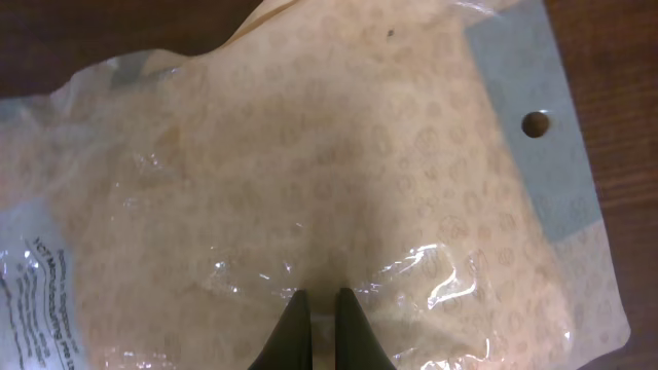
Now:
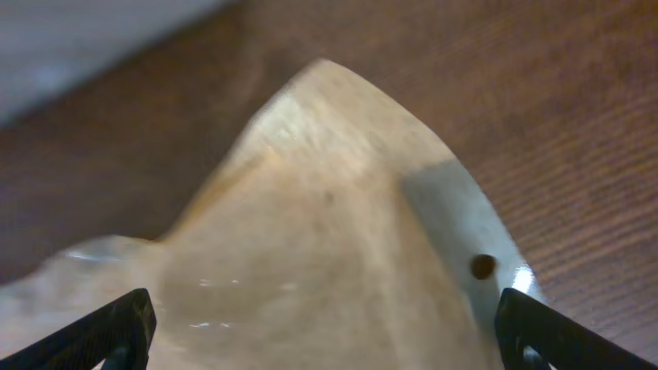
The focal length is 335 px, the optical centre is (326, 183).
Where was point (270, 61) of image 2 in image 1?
out of view
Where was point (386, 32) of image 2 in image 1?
out of view
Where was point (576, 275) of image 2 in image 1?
[614, 213]
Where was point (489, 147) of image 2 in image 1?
[572, 75]
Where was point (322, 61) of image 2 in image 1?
out of view
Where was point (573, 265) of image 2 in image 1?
[614, 204]
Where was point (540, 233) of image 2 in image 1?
[594, 168]
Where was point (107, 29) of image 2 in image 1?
out of view
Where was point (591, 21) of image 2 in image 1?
out of view
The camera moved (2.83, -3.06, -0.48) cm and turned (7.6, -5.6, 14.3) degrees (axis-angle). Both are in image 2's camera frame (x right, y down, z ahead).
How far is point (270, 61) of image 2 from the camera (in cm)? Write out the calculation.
Match in image 1: out of view, so can't triangulate
Depth by eye: about 13.2 cm
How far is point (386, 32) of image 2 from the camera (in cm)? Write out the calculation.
Match in image 1: out of view, so can't triangulate
Depth by eye: about 12.6 cm
